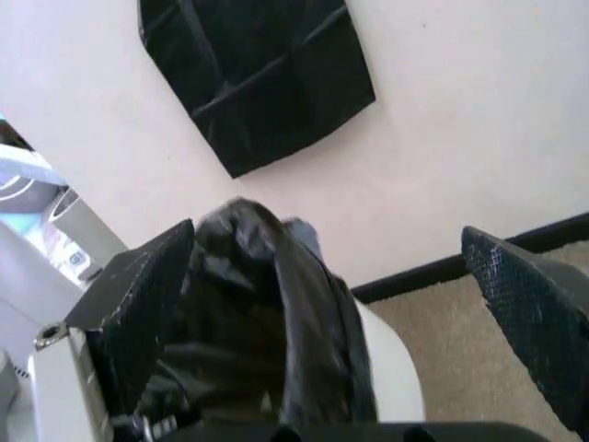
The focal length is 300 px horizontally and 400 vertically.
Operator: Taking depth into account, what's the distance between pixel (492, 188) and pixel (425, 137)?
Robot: 16.4 cm.
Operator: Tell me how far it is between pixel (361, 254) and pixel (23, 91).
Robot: 75.1 cm.
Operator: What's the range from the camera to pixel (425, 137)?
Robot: 52.2 cm.
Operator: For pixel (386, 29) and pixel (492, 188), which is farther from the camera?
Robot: Pixel (492, 188).
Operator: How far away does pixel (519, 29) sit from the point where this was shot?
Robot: 41.4 cm.
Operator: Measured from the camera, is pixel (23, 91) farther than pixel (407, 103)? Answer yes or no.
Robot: Yes.
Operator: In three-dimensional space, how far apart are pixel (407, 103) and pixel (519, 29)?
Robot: 16.2 cm.
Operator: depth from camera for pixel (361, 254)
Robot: 70.5 cm.
